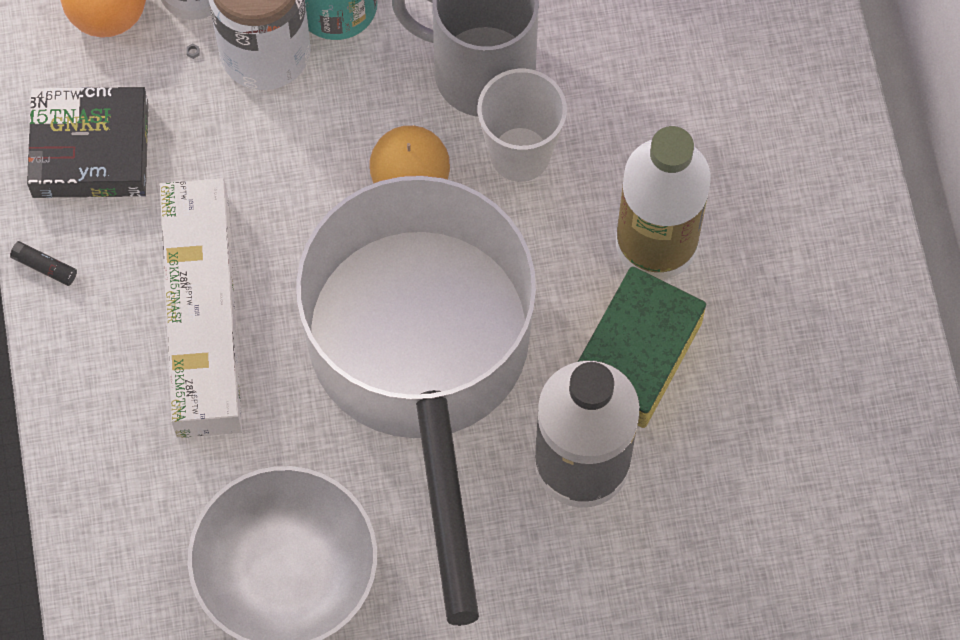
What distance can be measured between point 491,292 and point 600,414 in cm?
21.8

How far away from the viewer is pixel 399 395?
1.898m

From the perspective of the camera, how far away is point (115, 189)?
6.695 ft

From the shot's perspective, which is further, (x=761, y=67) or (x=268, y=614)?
(x=761, y=67)

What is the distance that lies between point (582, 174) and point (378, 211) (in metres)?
0.170

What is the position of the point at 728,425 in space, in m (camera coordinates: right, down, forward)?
(0.182, 0.077, 1.991)

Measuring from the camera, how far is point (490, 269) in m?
2.030

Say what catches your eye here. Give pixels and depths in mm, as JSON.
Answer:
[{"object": "box", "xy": [88, 142], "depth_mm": 2039}, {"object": "bottle", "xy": [663, 204], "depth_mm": 1911}]

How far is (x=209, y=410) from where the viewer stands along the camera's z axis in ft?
6.409

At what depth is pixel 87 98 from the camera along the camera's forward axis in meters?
2.052

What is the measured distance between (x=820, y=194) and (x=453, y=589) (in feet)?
1.494

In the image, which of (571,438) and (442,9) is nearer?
(571,438)

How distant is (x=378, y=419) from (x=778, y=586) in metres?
0.311

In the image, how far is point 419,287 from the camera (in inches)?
79.70

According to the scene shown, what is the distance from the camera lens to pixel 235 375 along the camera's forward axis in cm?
196.4

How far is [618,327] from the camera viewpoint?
1975 mm

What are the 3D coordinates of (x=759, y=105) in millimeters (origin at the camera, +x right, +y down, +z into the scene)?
(214, -164, 2083)
